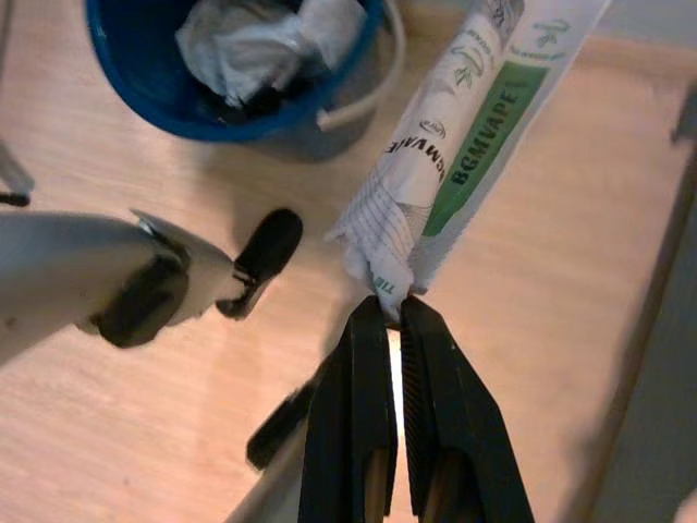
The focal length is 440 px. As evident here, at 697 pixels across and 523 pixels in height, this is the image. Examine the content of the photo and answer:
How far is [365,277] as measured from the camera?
0.325ft

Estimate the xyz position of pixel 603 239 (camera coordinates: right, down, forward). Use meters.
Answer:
(0.351, -0.024, 0.599)

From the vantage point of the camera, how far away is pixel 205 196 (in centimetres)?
69.7

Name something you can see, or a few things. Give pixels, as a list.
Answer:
- wrapper (463, 141)

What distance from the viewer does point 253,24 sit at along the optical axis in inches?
19.49

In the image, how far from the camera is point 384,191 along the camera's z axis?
10.0 cm

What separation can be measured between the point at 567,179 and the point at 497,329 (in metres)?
0.233

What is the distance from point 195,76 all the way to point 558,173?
0.505 m

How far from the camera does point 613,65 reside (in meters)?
0.616

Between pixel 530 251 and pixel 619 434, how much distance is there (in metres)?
0.263

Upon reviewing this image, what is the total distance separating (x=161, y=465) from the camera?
0.667 meters

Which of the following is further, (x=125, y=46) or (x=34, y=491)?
(x=34, y=491)

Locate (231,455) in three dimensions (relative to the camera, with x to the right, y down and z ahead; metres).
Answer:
(-0.173, 0.296, 0.649)

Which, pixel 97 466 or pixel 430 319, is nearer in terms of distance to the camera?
pixel 430 319

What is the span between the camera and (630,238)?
594 millimetres

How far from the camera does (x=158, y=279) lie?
0.320 m

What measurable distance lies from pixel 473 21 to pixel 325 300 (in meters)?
0.548

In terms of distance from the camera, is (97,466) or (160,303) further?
(97,466)
